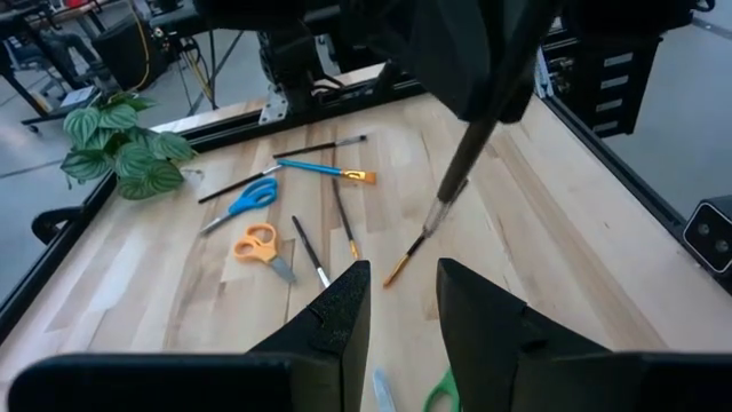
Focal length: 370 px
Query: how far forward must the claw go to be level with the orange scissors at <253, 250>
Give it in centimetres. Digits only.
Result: 29.8
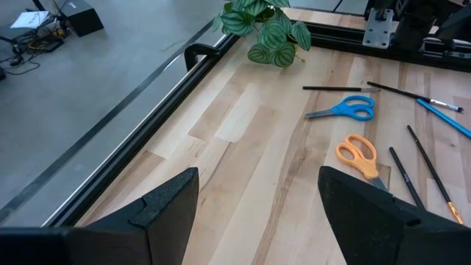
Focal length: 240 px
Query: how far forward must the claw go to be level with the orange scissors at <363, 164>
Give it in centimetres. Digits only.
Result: 20.3
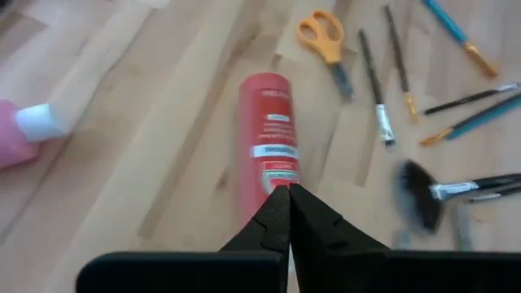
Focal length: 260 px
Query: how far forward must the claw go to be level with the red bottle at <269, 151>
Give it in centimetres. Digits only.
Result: 9.1
